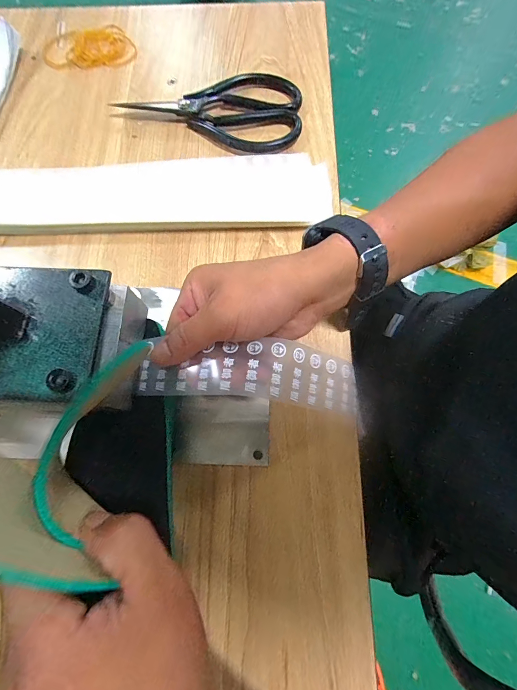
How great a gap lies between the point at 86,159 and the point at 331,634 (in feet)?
1.49

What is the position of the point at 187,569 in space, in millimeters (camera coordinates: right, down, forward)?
(-48, 153, 219)

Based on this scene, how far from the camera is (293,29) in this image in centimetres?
37.4

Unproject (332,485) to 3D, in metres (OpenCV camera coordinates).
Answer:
(0.054, 0.102, 0.233)

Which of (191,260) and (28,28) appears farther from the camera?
(28,28)

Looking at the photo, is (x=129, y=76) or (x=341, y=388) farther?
(x=129, y=76)

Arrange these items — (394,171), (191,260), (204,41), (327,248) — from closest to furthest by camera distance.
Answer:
(327,248)
(191,260)
(204,41)
(394,171)

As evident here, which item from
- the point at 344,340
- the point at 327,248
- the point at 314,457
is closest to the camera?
the point at 327,248

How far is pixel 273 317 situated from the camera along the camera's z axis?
7.78 inches

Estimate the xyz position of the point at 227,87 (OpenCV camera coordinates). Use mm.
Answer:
(-33, -271, 336)

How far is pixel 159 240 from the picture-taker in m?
0.29

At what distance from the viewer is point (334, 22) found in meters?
1.63

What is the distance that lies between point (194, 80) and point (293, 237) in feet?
0.77

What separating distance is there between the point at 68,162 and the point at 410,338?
0.43m

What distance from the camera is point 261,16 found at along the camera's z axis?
38.3 cm

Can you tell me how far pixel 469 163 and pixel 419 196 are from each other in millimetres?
46

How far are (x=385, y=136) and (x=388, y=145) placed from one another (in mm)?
46

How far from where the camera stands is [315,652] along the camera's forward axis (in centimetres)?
20.7

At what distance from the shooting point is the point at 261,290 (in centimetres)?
19.2

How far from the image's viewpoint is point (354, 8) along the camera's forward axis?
1.66 meters

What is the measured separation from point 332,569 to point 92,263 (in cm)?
31.5

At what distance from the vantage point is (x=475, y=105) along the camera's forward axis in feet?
4.49
